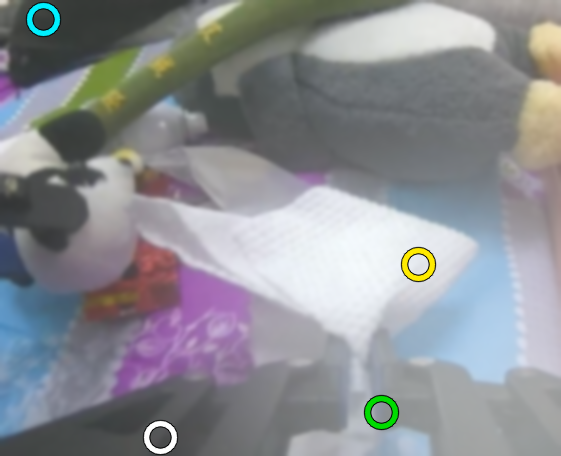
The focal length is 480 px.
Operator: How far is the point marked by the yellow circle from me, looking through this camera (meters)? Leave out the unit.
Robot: 0.154
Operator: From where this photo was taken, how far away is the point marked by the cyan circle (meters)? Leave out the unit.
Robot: 0.501
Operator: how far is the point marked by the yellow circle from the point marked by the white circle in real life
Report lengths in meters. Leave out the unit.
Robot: 0.111
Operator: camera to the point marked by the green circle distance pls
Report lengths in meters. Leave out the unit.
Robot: 0.093
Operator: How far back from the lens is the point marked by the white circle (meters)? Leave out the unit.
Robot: 0.067
